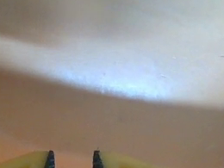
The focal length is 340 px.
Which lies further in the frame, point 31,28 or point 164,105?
point 164,105

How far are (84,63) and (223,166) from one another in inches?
3.09

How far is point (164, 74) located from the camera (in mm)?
126

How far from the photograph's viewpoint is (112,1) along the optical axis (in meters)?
0.108

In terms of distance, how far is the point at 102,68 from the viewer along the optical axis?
4.74 inches

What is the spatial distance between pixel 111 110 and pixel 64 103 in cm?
1.8

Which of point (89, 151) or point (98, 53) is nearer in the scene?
point (98, 53)

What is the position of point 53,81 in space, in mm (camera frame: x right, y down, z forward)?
(-21, -1, 120)

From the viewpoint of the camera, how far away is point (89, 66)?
11.9 centimetres

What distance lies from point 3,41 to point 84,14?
2.9cm

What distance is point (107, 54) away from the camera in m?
0.118

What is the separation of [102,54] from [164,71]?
0.024 meters

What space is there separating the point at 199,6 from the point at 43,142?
77 millimetres

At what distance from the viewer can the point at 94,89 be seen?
0.124 metres

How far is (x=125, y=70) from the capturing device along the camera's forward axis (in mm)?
122

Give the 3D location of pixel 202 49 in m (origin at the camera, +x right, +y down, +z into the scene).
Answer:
(0.032, -0.013, 0.123)

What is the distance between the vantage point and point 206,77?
12.9 centimetres

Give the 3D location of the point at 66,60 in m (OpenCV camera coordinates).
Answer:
(-0.016, -0.008, 0.116)

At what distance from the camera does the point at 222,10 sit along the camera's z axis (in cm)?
11.6

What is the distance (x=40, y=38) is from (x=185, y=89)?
58 millimetres
